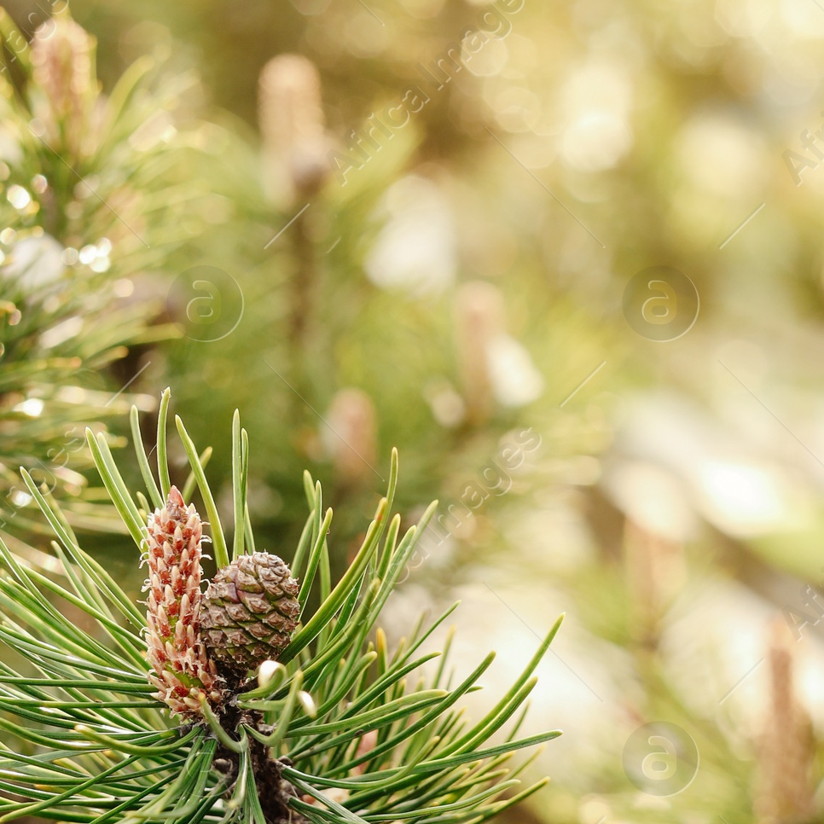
Q1. Quick check: how far is the green conifer sprig at pixel x=245, y=798 from the pine bud at pixel x=177, y=610?
A1. That's roughly 0.030 metres.

Q2. Longest side of the pine bud at pixel x=177, y=610 — how long?
A2. Estimated 0.034 metres.

Q3. i need the depth for the pine bud at pixel x=177, y=610
A3. Approximately 0.206 metres.

Q4. What depth does the camera see the green conifer sprig at pixel x=245, y=798 at?
A4. 0.204 metres.

